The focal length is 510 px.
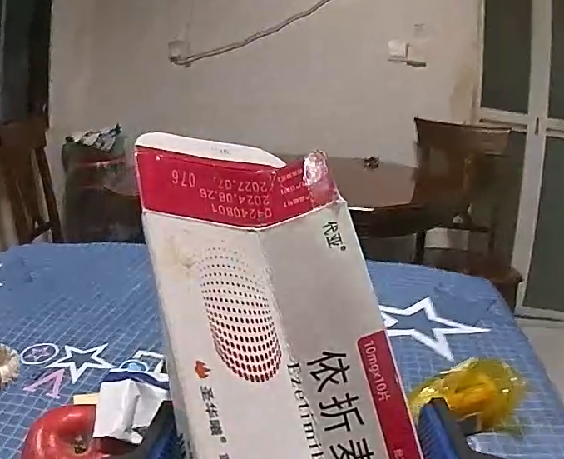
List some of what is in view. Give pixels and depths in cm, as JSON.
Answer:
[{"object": "creased white-and-red tablet box", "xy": [293, 406], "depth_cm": 9.9}]

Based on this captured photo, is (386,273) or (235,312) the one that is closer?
(235,312)

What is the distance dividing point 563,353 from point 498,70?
128.6 centimetres

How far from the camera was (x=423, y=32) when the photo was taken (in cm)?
206.3

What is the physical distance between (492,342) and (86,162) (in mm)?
2119

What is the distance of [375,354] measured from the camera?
10.4 centimetres

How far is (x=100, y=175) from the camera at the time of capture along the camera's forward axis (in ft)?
7.241

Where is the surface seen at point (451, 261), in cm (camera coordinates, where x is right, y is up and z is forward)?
(65.8, -11.8, 191.3)

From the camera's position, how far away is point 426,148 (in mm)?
2057

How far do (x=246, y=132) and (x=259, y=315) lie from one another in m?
2.254

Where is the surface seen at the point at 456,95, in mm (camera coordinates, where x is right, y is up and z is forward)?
(748, 601, 2093)

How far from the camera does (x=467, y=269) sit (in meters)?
1.822

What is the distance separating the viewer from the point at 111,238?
7.267 feet

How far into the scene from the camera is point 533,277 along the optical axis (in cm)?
226.5

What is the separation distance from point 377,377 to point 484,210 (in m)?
2.121

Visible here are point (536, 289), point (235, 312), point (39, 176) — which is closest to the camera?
point (235, 312)

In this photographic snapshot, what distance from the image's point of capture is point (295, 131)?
225.9 cm

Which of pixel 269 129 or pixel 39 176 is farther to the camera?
pixel 269 129
